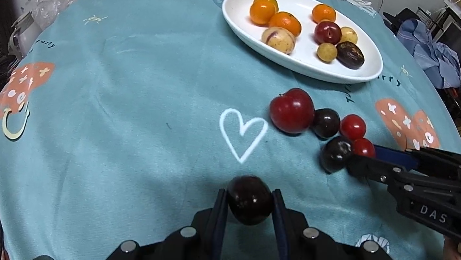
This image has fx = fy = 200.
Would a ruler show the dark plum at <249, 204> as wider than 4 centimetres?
Nope
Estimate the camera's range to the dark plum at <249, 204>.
~10.6 centimetres
